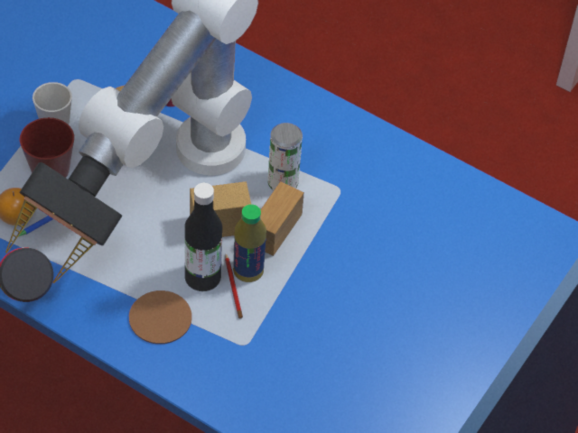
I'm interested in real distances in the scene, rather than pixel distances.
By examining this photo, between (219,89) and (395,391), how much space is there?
57.0 centimetres

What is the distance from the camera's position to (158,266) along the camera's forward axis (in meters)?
2.712

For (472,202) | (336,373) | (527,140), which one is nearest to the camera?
(336,373)

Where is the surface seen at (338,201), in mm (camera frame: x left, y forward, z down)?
(-84, 2813, -25)

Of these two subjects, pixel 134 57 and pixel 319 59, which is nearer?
pixel 134 57

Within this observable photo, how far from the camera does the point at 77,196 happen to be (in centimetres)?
257.9

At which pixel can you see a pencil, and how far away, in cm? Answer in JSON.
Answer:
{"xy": [233, 287], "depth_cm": 268.6}

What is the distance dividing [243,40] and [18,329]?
0.985 m

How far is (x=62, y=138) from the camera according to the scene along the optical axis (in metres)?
2.802

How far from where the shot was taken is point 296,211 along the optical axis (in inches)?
108.23

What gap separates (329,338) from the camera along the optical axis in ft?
8.675

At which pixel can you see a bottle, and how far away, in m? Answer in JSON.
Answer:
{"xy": [249, 245], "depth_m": 2.620}

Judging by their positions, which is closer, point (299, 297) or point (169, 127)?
point (299, 297)

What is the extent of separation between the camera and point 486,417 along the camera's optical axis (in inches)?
83.94

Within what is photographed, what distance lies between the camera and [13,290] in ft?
8.375

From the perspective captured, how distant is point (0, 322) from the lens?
3530mm

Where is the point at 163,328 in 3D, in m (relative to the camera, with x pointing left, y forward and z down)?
(0.202, 2.635, 0.180)

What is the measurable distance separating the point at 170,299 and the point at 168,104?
416 millimetres

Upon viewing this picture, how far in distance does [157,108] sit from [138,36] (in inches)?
18.15
